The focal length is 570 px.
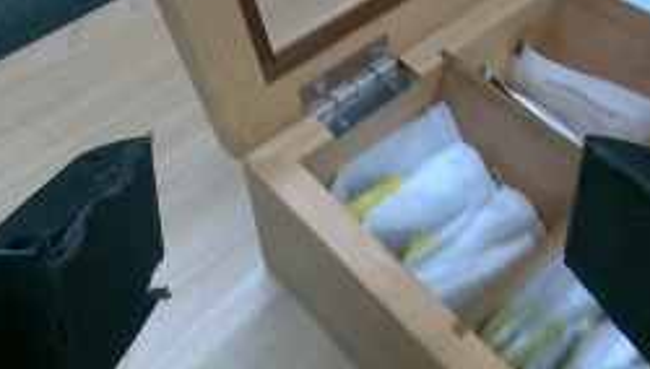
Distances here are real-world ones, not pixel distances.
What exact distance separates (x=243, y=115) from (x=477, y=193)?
8.7 centimetres

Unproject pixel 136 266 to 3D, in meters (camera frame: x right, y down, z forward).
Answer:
(-0.027, 0.012, 0.080)

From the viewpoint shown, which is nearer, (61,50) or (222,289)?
(222,289)

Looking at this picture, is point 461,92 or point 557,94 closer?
point 461,92

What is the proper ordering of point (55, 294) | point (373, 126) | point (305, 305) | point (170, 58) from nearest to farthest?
point (55, 294)
point (373, 126)
point (305, 305)
point (170, 58)

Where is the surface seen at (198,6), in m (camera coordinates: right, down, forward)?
(-0.033, -0.046, 0.146)

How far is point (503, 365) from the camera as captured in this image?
0.137 metres

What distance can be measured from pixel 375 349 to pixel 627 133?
12.1 cm

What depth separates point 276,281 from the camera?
0.230 m

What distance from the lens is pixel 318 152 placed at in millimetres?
178

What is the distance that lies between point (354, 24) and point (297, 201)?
0.063 meters

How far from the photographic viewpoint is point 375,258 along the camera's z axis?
0.504 feet

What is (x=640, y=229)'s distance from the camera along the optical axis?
0.221 feet

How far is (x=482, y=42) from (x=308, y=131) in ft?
0.256

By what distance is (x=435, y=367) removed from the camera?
0.144 meters

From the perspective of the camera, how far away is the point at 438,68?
0.196 meters

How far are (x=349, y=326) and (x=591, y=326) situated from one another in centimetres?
7.3

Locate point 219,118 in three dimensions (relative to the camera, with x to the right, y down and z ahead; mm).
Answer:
(-31, -20, 167)

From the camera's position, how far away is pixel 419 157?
20.2cm

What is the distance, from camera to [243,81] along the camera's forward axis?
6.47 inches

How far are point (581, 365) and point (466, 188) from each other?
0.233ft

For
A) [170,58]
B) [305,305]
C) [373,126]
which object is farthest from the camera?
[170,58]

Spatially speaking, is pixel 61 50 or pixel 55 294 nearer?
pixel 55 294
